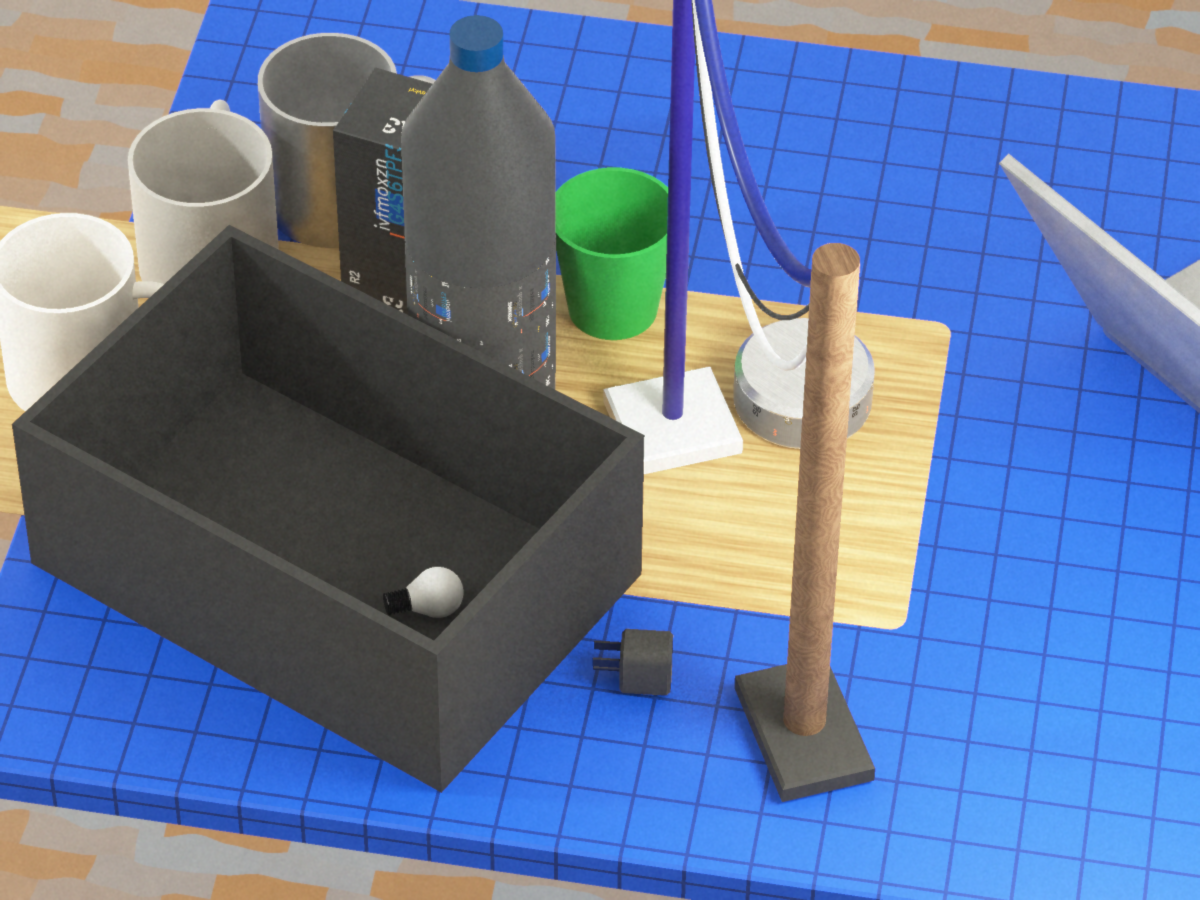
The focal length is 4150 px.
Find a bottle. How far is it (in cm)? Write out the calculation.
Pixel: (482, 206)
Endpoints: (403, 202), (555, 202)
Span in the image = 555 − 403 = 152 px
True span ≈ 8.7 cm
Distance = focal length × true span ÷ span in the image = 4150 × 8.7 ÷ 152 = 237.5 cm
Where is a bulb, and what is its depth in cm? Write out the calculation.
Pixel: (428, 594)
Endpoints: (387, 592), (462, 592)
Span in the image = 462 − 387 = 75 px
True span ≈ 4.4 cm
Distance = focal length × true span ÷ span in the image = 4150 × 4.4 ÷ 75 = 243.5 cm
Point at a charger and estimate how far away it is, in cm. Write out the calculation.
Pixel: (640, 661)
Endpoints: (593, 659), (671, 663)
Span in the image = √((671 − 593)² + (663 − 659)²) = 78 px
True span ≈ 4.5 cm
Distance = focal length × true span ÷ span in the image = 4150 × 4.5 ÷ 78 = 239.4 cm
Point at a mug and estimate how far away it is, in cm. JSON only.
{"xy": [61, 297], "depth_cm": 256.2}
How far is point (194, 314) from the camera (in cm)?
247.1
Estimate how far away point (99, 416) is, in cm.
242.8
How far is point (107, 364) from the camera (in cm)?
241.0
